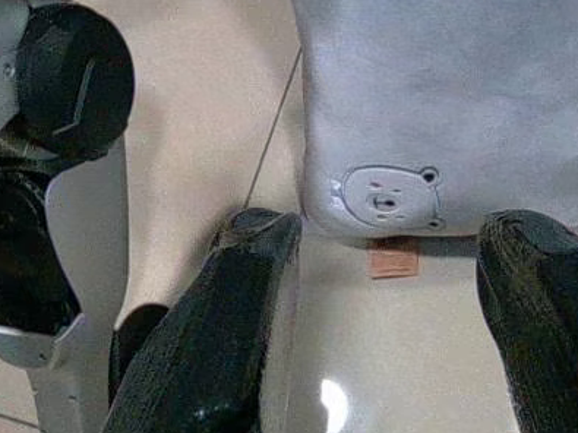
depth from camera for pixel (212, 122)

65.7 cm

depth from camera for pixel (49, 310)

38.1 cm

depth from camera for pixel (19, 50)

30.1 cm

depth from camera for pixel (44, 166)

34.1 cm

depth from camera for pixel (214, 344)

6.6 cm

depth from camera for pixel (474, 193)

42.5 cm

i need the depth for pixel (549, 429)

7.3 cm

